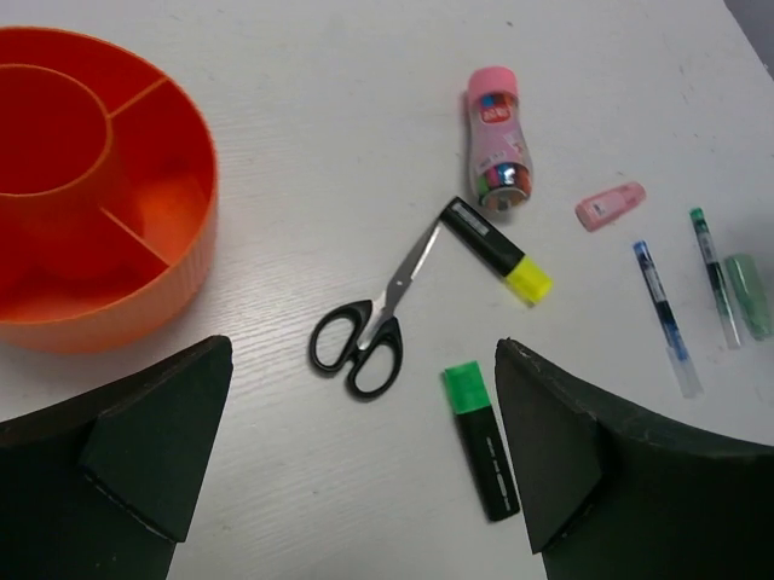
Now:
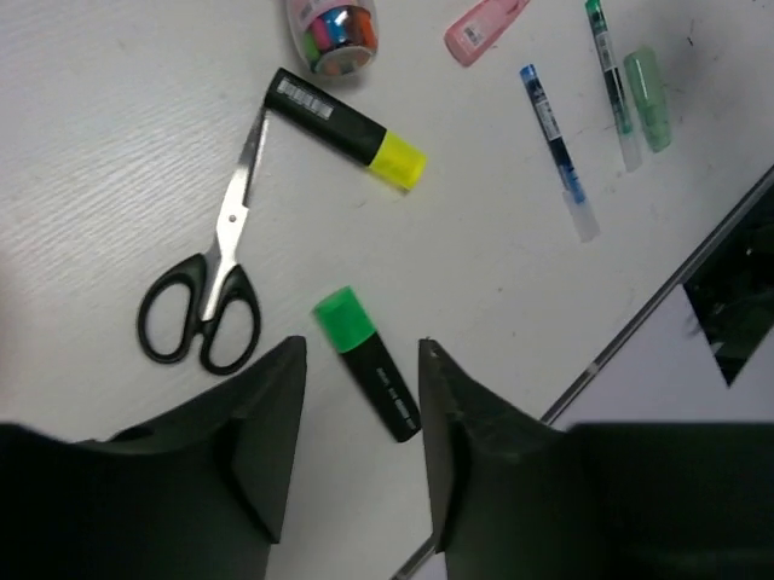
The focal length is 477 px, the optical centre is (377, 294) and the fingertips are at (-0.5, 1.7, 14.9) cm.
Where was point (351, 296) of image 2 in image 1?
[475, 368]
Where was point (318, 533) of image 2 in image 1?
out of view
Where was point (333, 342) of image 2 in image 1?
[451, 402]
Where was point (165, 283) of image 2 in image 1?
[340, 312]
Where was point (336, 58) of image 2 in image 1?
[498, 195]
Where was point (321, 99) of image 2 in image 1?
[481, 222]
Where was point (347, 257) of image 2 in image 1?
[478, 342]
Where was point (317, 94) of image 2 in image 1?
[479, 218]
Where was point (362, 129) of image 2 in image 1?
[506, 248]
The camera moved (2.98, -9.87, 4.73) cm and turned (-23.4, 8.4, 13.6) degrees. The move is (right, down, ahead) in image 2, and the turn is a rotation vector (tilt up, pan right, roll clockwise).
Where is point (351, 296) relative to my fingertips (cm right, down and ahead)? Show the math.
Same point in image 1: (475, 368)
Lens distortion: small
Corrected for the turn = (475, 368) rotated by (23.4, -8.4, -13.6) degrees = (396, 155)
Shift in y = 155 - 296 = -141 px
Pixels from centre = 155 - 294 = -139 px
Depth = (focal length * move down - pixels from centre * move ahead) / shift = (477 * (-9.87) - (-139) * 4.73) / (-141) = (-4707.99 - (-657.47)) / (-141) = -4050.52 / (-141) = 28.7 cm
Right of the camera = (x - centre x) * depth / focal length = (351 - 377) * 28.7 / 477 = -1.6 cm
Down from the camera = (y - centre y) * depth / focal length = (296 - 294) * 28.7 / 477 = 0.1 cm
From the fingertips = (right, down, depth) - fingertips = (-1.6, 0.1, 28.7) - (-0.5, 1.7, 14.9) = (-1.1, -1.6, 13.8) cm
Between the fingers? no
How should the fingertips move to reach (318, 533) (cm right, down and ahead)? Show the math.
Same point in image 1: out of view, so can't triangulate
Estimated depth ≈ 28.8 cm
Right of the camera ≈ -3.6 cm
Down from the camera ≈ 14.6 cm
From the fingertips = (right, down, depth) - fingertips = (-3.6, 14.6, 28.8) - (-0.5, 1.7, 14.9) = (-3.1, 12.9, 13.9) cm
Between the fingers? no
